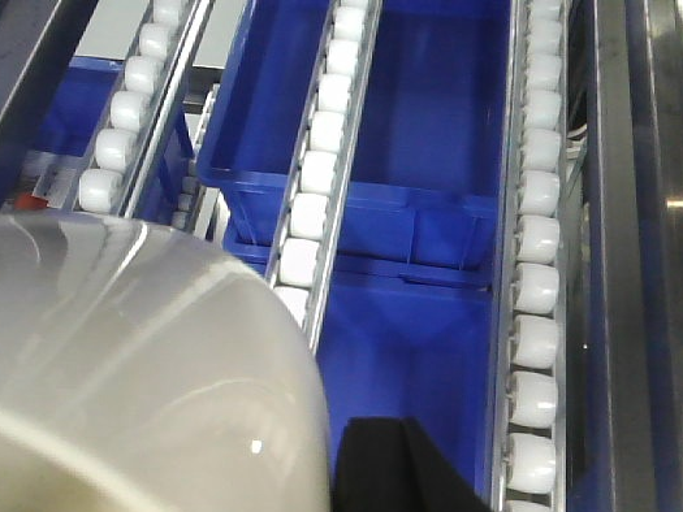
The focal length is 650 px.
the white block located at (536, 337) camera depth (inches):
15
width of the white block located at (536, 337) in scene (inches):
1
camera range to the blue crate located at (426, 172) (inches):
32
